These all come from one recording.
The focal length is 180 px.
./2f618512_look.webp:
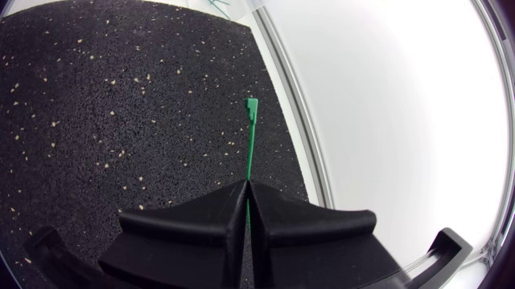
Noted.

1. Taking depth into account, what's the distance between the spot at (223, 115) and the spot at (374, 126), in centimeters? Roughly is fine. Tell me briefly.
Close to 39 centimeters.
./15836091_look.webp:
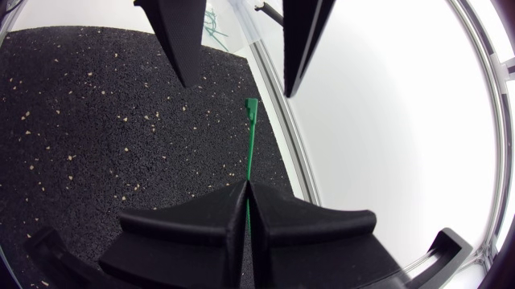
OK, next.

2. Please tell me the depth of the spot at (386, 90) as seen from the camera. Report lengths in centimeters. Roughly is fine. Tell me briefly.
About 39 centimeters.
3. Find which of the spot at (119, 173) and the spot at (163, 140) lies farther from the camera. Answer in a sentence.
The spot at (163, 140) sits farther back.
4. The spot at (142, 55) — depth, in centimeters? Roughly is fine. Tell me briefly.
About 24 centimeters from the camera.
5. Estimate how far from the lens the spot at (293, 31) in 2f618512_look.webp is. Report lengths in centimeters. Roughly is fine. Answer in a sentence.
I'd estimate 48 centimeters.
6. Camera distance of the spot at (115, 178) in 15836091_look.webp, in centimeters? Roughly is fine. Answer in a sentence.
I'd estimate 17 centimeters.
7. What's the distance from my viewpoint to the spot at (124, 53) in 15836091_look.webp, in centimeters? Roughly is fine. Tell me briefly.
Around 21 centimeters.
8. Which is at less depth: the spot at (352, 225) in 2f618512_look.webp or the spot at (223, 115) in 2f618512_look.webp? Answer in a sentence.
Pretty sure it's the spot at (352, 225) in 2f618512_look.webp.
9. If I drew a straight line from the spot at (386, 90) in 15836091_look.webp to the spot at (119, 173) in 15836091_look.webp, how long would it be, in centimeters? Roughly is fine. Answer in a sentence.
That's roughly 60 centimeters.
